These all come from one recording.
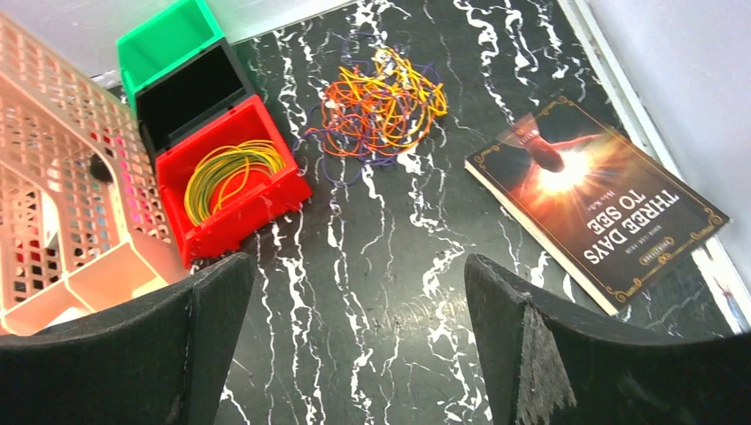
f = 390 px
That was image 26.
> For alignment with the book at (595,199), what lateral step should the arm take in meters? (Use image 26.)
Right by 0.231 m
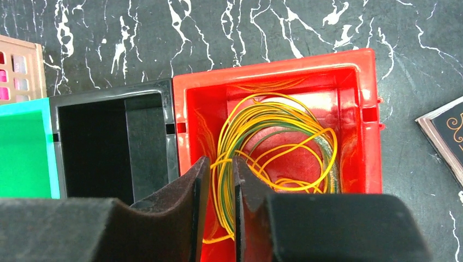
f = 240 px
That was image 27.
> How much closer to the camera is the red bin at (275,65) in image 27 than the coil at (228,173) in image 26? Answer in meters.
0.369 m
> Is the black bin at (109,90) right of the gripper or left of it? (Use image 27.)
Left
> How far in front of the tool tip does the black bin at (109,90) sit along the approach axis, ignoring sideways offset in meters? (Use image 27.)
0.057 m
